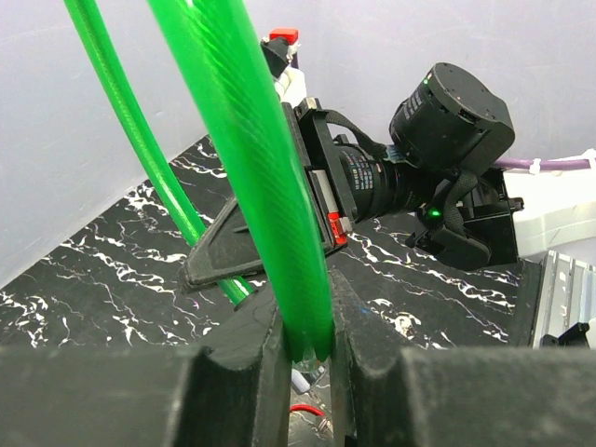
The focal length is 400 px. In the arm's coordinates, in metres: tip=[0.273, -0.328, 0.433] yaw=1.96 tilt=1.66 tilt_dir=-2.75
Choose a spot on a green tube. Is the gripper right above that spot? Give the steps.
Green tube: pixel (204, 25)
Spot straight below the gripper: below the picture
Error right in the picture ≈ -0.023 m
Error up in the picture ≈ -0.034 m, ignoring height (the point only appears above the landing spot because of the viewpoint)
Picture right, in the arm's axes = (cos(yaw), sin(yaw)) = (cos(1.96), sin(1.96)) = (-0.379, 0.925)
Picture up, in the arm's axes = (-sin(yaw), cos(yaw)) = (-0.925, -0.379)
Move = error right * picture right + error up * picture up = -0.023 * (-0.379, 0.925) + (-0.034) * (-0.925, -0.379) = (0.040, -0.008) m
New position = tip + move = (0.273, -0.328) + (0.040, -0.008) = (0.313, -0.336) m
Length of the move = sqrt(0.040^2 + (-0.008)^2) = 0.041 m
Lined up (within 0.02 m)? 0.041 >= 0.02, so no
